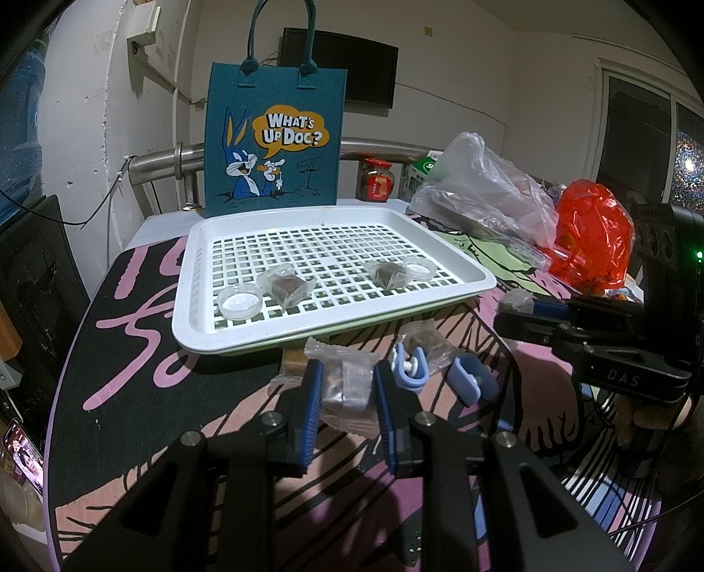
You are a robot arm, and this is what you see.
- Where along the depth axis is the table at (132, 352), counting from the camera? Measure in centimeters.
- 17.2 cm
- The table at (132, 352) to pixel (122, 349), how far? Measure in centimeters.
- 1.5 cm
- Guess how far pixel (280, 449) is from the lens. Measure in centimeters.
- 6.9 cm
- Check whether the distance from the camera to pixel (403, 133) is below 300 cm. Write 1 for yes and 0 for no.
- 1
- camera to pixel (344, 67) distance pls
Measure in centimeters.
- 116.9 cm
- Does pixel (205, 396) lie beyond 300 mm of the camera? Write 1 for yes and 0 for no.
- 0
